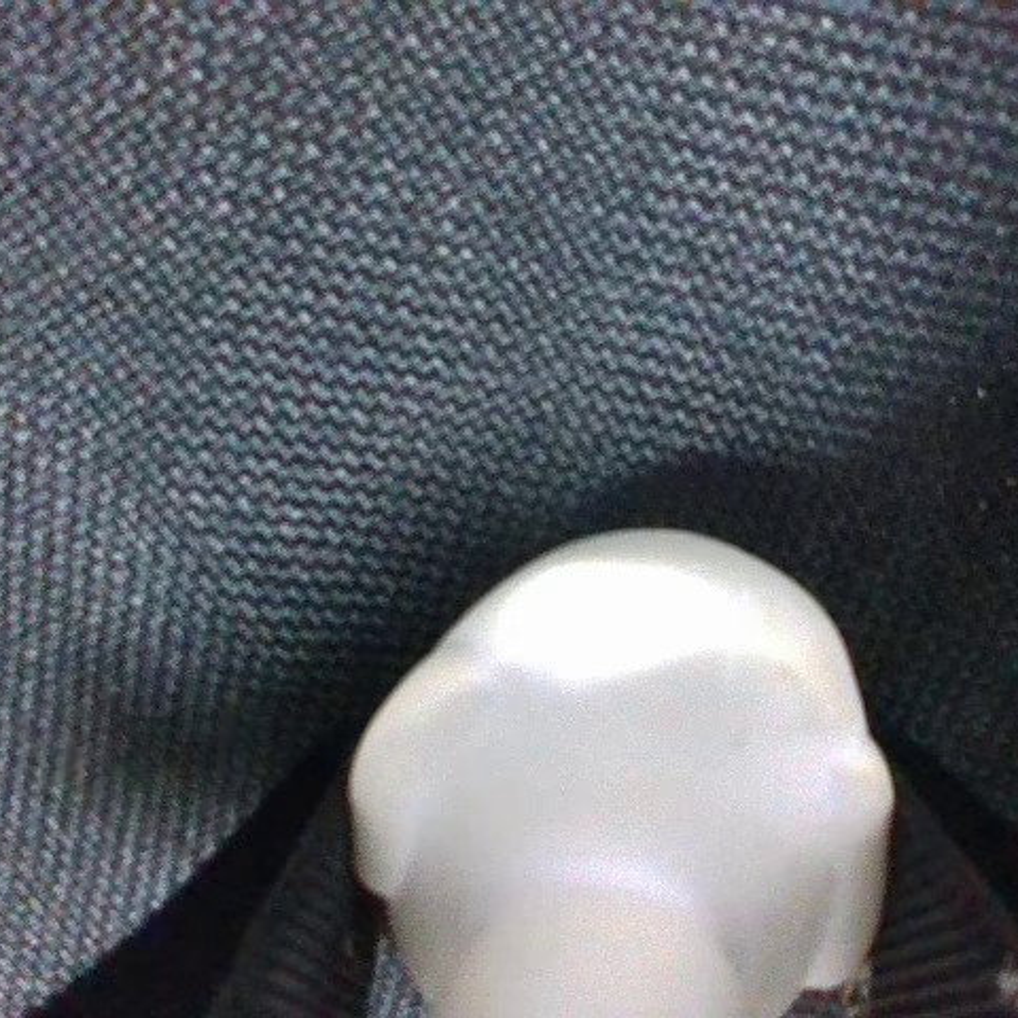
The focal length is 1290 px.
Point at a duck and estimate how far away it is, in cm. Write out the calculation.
Pixel: (622, 787)
Edge pixels: (350, 774), (889, 774)
Span in the image = 889 − 350 = 539 px
Physical span ≈ 4.2 cm
Distance from the camera = focal length × physical span / span in the image = 1290 × 4.2 / 539 = 10.1 cm
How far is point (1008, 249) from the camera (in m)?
0.11
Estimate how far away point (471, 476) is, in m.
0.12
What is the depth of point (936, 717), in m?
0.12
